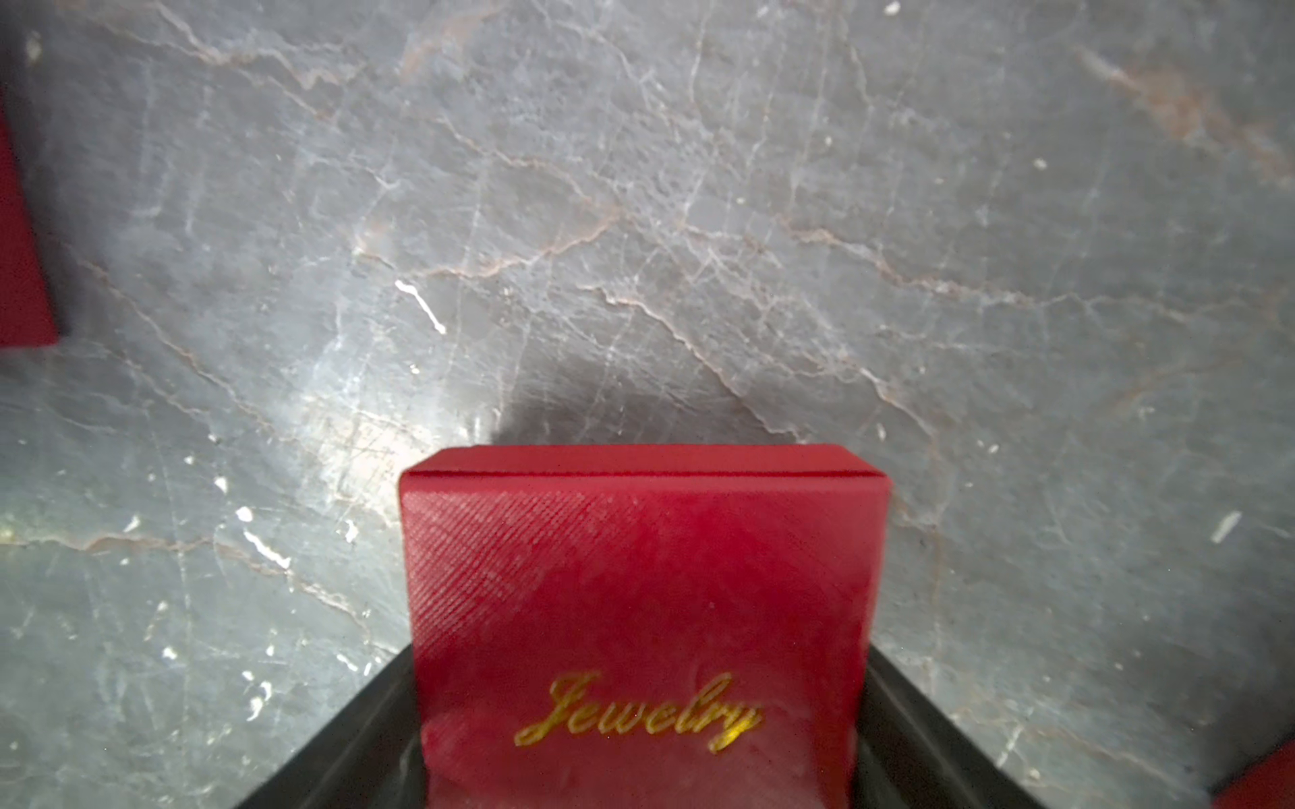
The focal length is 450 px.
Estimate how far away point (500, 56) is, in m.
0.101
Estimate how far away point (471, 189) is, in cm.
10.5
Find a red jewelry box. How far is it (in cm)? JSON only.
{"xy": [645, 591], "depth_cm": 7.3}
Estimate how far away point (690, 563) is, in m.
0.073
